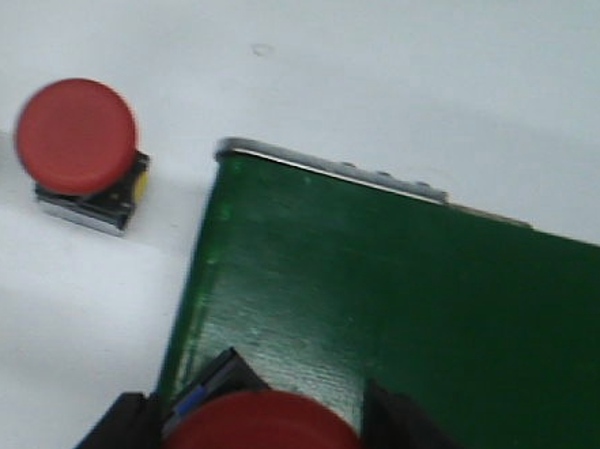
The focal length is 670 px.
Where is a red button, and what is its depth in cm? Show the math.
Pixel: (76, 125)
Opposite edges: (17, 136), (135, 136)
Span in the image = 135 − 17 = 118 px
True span ≈ 3.7 cm
Distance = focal length × true span / span in the image = 670 × 3.7 / 118 = 21.0 cm
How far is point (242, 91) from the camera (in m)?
0.30
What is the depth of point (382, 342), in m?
0.22
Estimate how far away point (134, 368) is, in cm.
27.6
